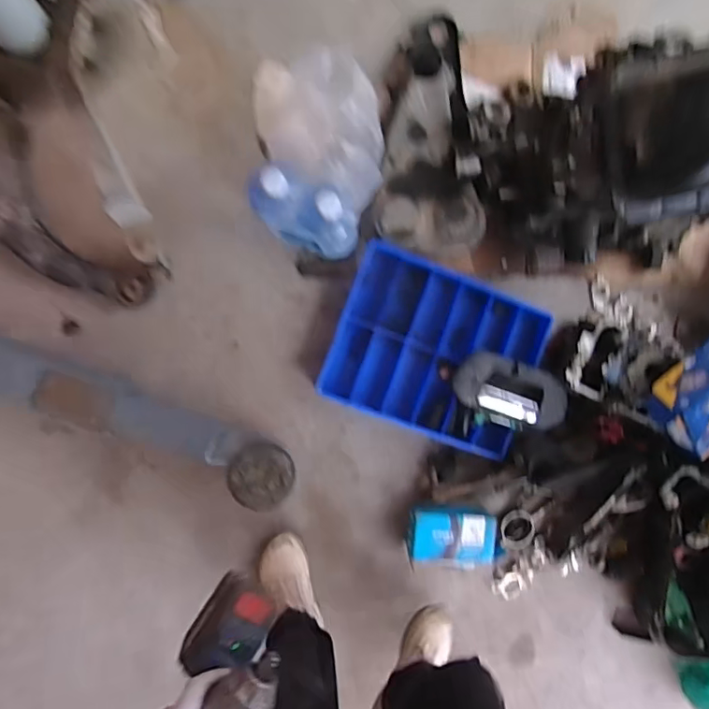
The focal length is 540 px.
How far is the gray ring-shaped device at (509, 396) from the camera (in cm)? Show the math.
Opposite edges: (453, 374), (566, 412)
True span ≈ 25.9 cm
Apparent span = √((566 − 453)² + (412 − 374)²) = 119 px
Depth = focal length × true span / apparent span = 540 × 25.9 / 119 = 117.5 cm
